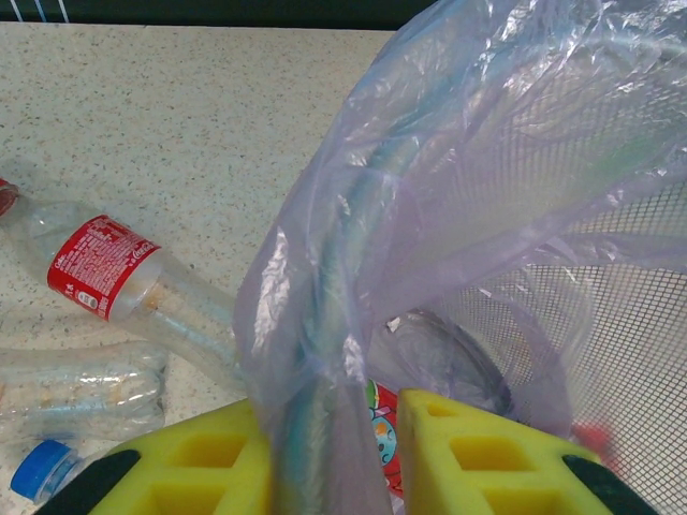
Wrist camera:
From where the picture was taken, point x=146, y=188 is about 14.1 inches away.
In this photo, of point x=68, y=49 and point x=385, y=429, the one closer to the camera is point x=385, y=429.
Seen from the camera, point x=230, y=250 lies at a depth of 14.2 inches.
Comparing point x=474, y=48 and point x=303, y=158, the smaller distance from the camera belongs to point x=474, y=48.
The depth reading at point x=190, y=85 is 16.1 inches.
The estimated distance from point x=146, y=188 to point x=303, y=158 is 5.8 inches.
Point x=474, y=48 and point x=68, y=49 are 16.8 inches apart.
